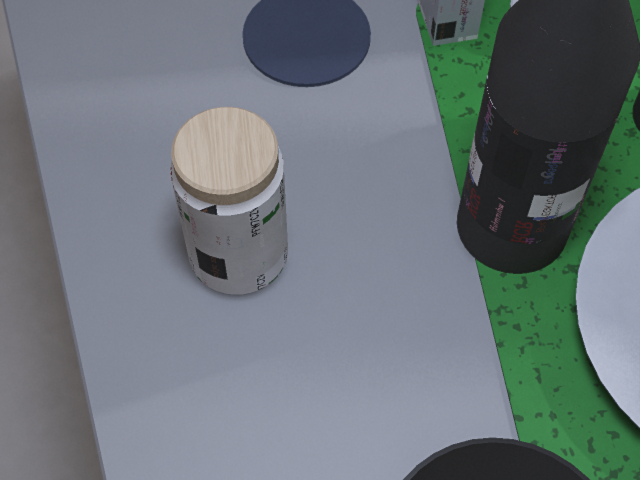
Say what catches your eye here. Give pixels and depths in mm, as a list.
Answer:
- coaster (306, 40): 797 mm

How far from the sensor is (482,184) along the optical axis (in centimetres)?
63.8

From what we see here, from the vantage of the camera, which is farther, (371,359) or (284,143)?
(284,143)

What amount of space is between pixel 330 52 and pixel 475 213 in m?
0.20

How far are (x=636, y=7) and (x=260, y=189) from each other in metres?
0.39

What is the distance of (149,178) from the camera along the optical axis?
0.74 metres

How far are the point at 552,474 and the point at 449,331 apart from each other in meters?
0.12

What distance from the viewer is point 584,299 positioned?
2.181 feet

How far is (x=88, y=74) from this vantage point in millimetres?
785

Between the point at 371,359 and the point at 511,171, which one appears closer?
the point at 511,171

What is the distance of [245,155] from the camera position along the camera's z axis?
1.959ft

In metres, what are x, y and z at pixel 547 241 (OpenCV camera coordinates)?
(0.144, 0.001, 0.665)

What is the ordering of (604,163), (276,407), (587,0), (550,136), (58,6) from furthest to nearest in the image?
(58,6) > (604,163) > (276,407) > (550,136) > (587,0)

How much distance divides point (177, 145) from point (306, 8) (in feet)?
0.84

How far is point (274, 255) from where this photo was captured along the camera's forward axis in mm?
666

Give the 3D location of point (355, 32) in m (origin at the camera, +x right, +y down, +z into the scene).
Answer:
(0.027, -0.158, 0.801)

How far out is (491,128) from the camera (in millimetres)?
594

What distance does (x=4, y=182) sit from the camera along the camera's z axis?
1.64 metres
